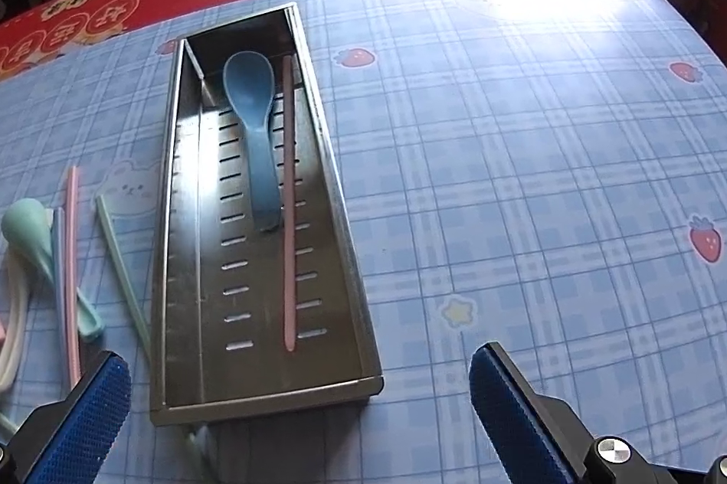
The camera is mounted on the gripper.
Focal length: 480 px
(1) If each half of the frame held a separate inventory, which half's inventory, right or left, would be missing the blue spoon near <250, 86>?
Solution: Right
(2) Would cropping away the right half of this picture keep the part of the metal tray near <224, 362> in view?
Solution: Yes
